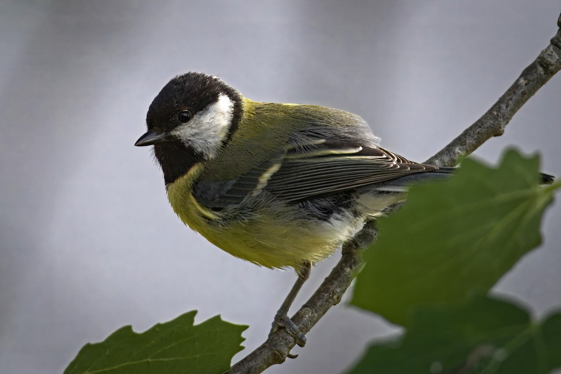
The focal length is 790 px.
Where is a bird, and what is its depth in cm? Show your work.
Pixel: (271, 175)
Endpoints: (146, 132), (381, 213)
Size in the image = √((381 - 146)² + (213 - 132)²) = 249 px
True size ≈ 8.1 cm
Distance = focal length · true size / size in the image = 790 · 8.1 / 249 = 25.7 cm
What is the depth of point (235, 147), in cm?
26.4
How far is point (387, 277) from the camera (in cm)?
12.7
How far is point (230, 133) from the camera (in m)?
0.270
